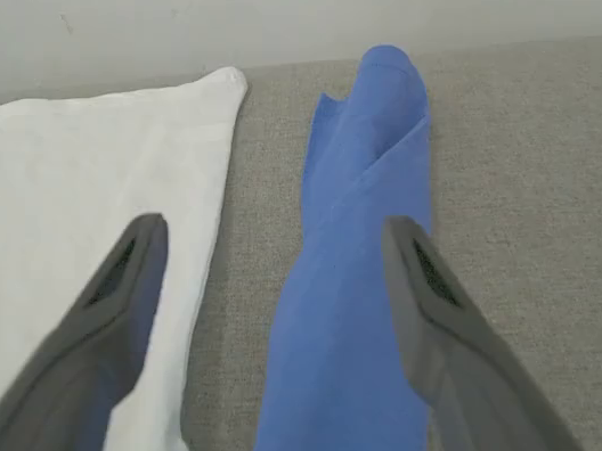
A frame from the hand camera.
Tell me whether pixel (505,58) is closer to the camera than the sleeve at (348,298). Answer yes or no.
No.
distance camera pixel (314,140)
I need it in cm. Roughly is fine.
Around 33 centimetres.
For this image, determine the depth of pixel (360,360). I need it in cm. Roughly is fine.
Around 21 centimetres.
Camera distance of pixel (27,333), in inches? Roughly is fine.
Around 10 inches.
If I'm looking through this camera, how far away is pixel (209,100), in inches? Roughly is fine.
Around 15 inches.
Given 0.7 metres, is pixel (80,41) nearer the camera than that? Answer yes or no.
Yes.
